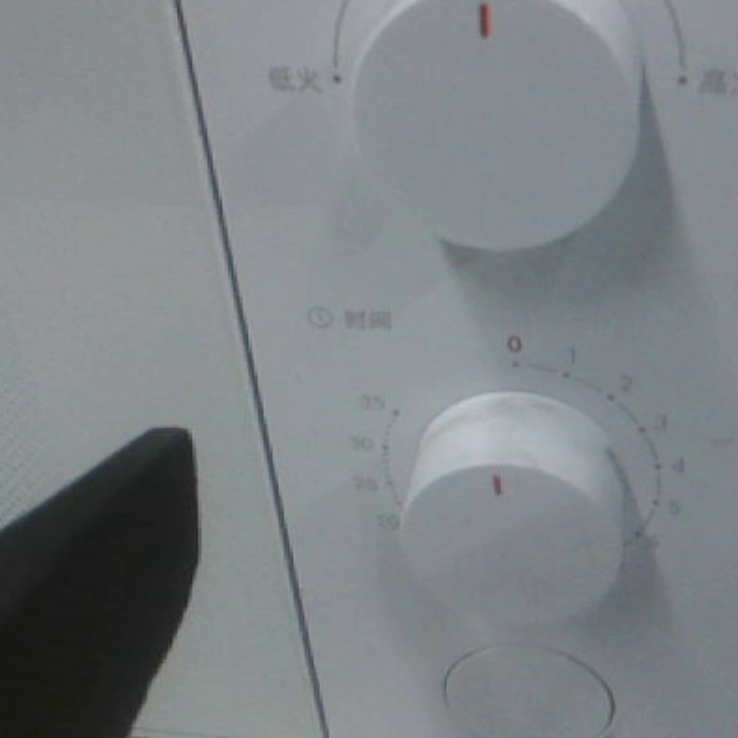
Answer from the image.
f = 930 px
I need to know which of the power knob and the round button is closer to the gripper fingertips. The power knob.
